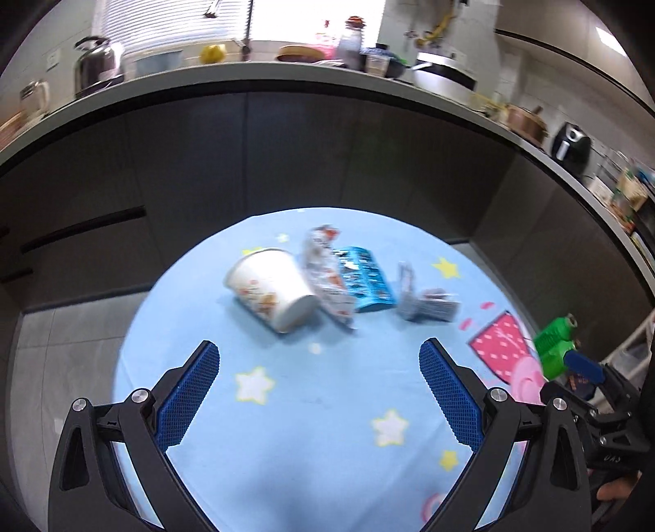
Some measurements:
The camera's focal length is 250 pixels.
Suppose the tipped white paper cup and the grey folded packet at pixel <427, 304> switched positions. On which side of the tipped white paper cup would the grey folded packet at pixel <427, 304> then be, right or left?
(A) right (B) left
(B)

Which side of the crumpled white wrapper, left or right in the camera view, faces away from the grey folded packet at pixel <427, 304>?
(A) right (B) left
(B)

